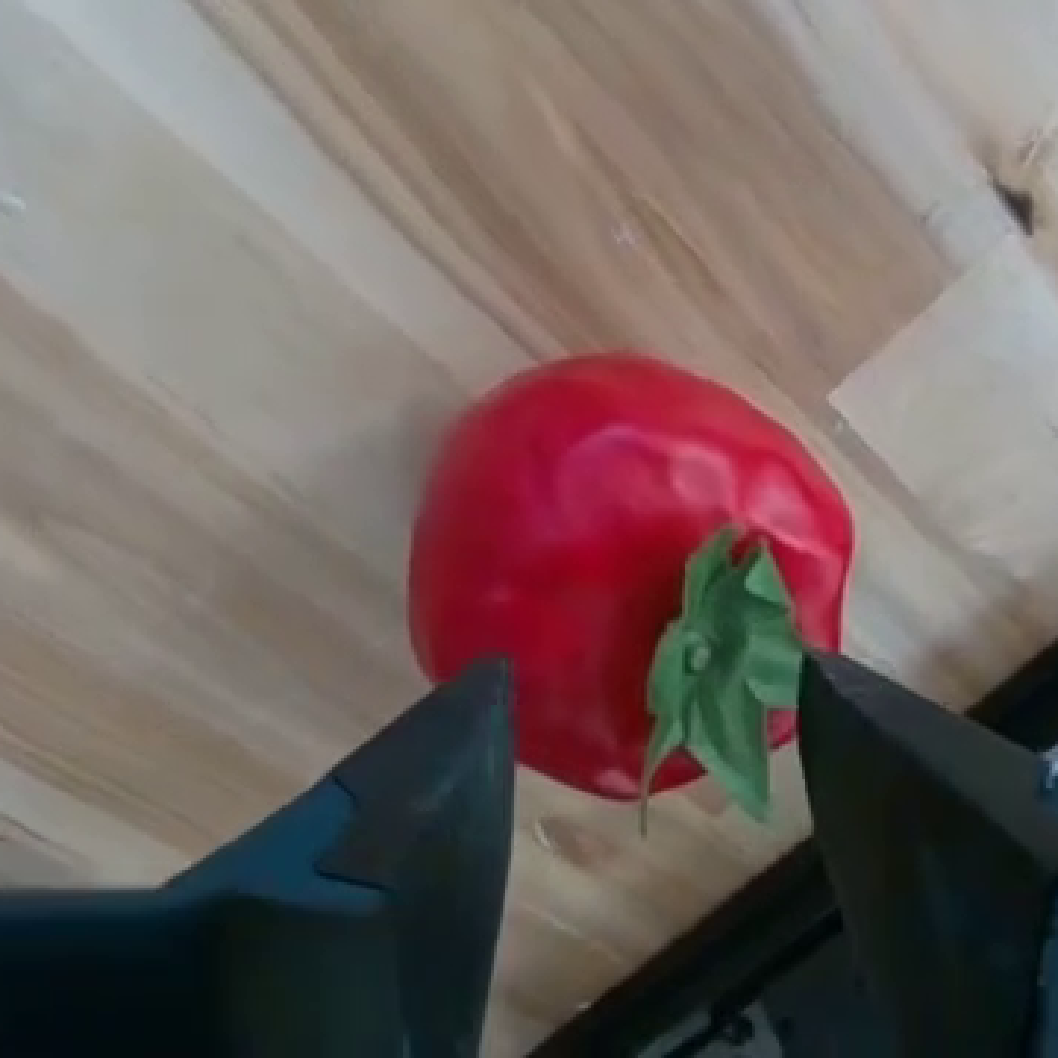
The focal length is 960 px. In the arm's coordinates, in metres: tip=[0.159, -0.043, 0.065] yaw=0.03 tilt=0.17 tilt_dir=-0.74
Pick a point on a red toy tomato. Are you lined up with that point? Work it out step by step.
Red toy tomato: at (636, 527)
Spot straight below the gripper: (645, 603)
Gap right in the image: about -0.001 m
Gap up in the image: about 0.009 m
Image right, in the arm's axes = (cos(yaw), sin(yaw)) = (cos(0.03), sin(0.03)) = (1.000, 0.030)
Image up, in the arm's axes = (-sin(yaw), cos(yaw)) = (-0.030, 1.000)
Move = gap right * image right + gap up * image up = -0.001 * (1.000, 0.030) + 0.009 * (-0.030, 1.000) = (-0.001, 0.009) m
Target = tip + move = (0.159, -0.043) + (-0.001, 0.009) = (0.158, -0.034) m
Length of the move = sqrt((-0.001)^2 + 0.009^2) = 0.009 m
Lined up (within 0.02 m)? 0.009 < 0.02, so yes
